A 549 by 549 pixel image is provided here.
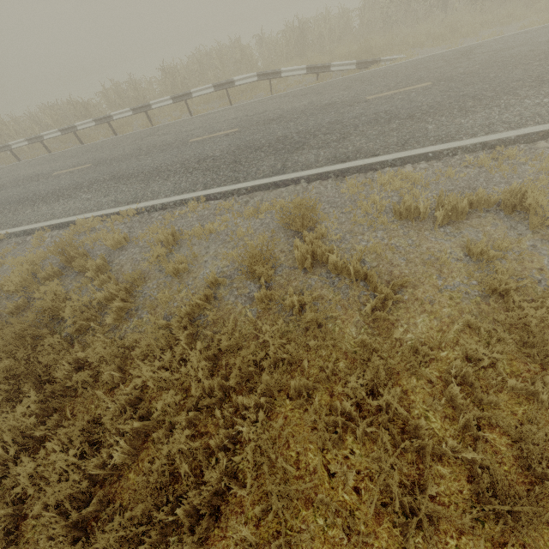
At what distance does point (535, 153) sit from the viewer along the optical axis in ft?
16.5

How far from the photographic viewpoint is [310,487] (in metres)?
2.67

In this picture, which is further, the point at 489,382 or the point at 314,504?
the point at 489,382

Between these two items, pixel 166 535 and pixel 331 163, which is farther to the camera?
pixel 331 163

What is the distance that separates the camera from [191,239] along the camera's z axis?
18.8ft

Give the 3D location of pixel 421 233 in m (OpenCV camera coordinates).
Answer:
(2.33, -0.64, 4.34)

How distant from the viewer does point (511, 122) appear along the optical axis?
560cm

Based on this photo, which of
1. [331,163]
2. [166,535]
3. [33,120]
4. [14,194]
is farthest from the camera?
[33,120]

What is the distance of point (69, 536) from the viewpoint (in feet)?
8.64

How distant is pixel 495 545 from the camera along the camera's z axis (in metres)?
2.16

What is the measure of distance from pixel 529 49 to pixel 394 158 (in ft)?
21.4

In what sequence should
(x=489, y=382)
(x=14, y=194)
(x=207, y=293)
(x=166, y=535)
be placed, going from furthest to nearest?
1. (x=14, y=194)
2. (x=207, y=293)
3. (x=489, y=382)
4. (x=166, y=535)

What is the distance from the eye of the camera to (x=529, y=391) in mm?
2693

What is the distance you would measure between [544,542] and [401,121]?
7468mm

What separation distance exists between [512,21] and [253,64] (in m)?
11.8

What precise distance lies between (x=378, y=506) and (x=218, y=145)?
8.98 metres

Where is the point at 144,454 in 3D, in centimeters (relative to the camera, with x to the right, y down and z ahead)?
(-154, 212, 324)

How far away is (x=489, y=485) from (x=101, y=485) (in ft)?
12.6

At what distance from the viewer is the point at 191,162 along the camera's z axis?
26.6 feet

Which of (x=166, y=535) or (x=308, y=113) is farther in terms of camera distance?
(x=308, y=113)

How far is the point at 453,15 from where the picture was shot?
12.9m

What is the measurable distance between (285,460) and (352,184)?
16.1ft

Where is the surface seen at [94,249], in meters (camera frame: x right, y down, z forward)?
(-4.24, -0.60, 6.47)
